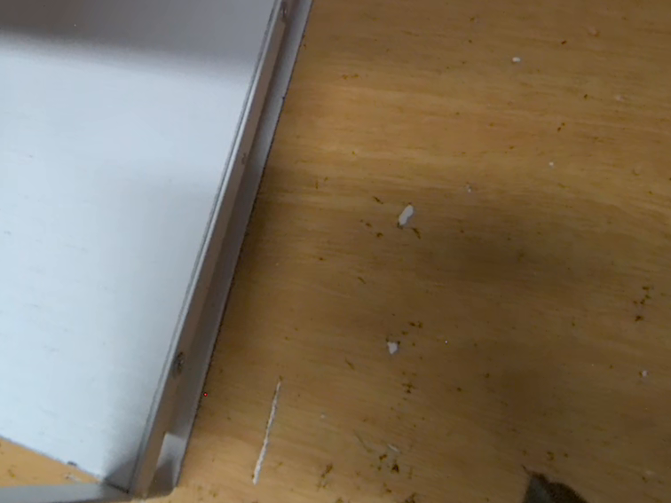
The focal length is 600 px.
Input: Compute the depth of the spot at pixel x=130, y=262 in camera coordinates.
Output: The spot at pixel x=130, y=262 lies at roughly 19.1 cm from the camera.
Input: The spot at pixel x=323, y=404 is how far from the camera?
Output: The distance between the camera and the spot at pixel x=323, y=404 comes out to 21.2 cm.
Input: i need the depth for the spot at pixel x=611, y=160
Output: The distance between the camera and the spot at pixel x=611, y=160 comes out to 22.8 cm.
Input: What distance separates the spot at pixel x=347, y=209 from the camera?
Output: The z-distance from the camera to the spot at pixel x=347, y=209 is 22.9 cm.
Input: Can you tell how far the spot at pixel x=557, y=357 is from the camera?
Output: The spot at pixel x=557, y=357 lies at roughly 21.2 cm from the camera.
